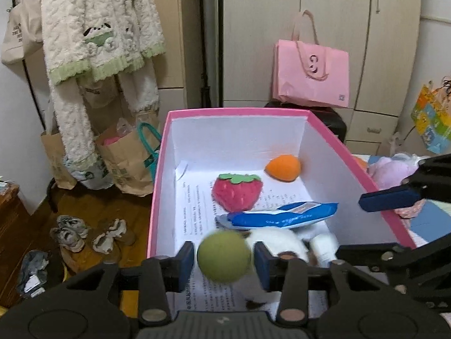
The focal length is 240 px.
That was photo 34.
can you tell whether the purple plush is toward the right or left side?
Right.

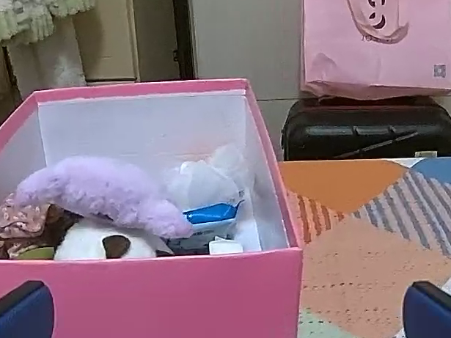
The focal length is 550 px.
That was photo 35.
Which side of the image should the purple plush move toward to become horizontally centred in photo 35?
Right.

